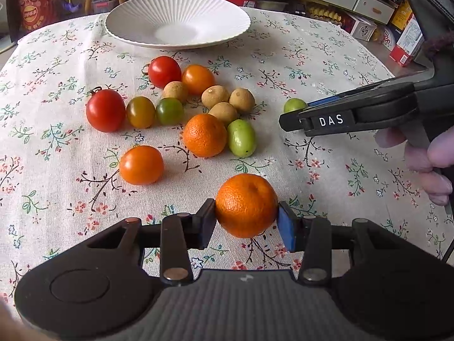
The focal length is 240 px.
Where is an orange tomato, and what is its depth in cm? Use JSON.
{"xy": [141, 166], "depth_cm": 15.7}
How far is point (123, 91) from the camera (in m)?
0.224
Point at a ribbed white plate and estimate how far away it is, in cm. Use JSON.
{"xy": [176, 20], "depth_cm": 32.3}
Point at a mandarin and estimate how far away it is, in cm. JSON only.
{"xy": [246, 200], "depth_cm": 13.0}
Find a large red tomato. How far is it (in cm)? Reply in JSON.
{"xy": [106, 105], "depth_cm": 17.3}
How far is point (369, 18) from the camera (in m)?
1.433
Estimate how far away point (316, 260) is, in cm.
6.7
